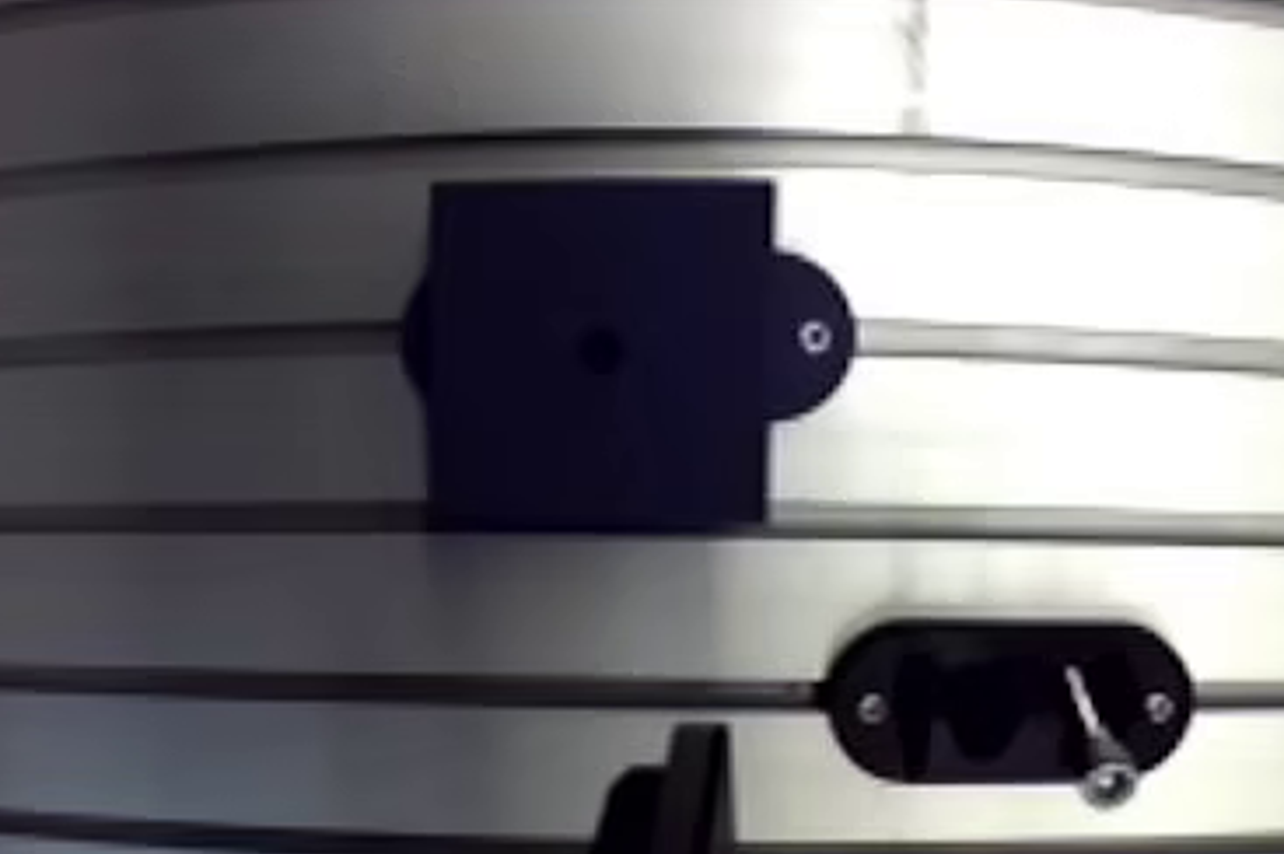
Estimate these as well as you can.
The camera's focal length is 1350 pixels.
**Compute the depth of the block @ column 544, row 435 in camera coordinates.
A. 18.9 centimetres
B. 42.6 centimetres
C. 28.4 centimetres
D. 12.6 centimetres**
C. 28.4 centimetres

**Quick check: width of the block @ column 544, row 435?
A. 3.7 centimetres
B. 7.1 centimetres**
B. 7.1 centimetres

